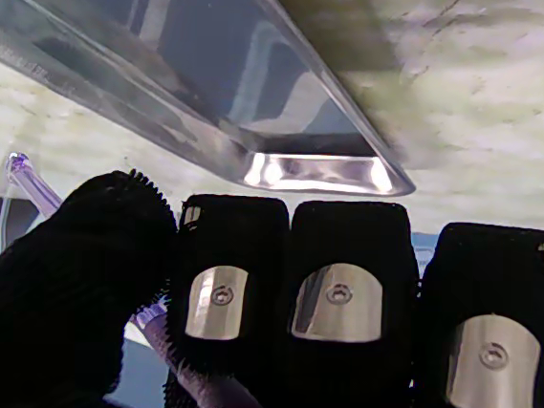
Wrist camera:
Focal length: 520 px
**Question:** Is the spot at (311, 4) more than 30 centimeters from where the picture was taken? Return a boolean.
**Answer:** false

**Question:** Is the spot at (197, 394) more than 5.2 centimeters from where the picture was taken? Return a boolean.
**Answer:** true

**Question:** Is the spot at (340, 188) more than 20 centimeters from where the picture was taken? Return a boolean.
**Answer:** true

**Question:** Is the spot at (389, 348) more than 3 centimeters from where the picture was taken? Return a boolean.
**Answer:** true

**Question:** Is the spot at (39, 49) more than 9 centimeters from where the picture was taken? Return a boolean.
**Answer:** true

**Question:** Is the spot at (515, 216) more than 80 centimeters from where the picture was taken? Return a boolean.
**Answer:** false

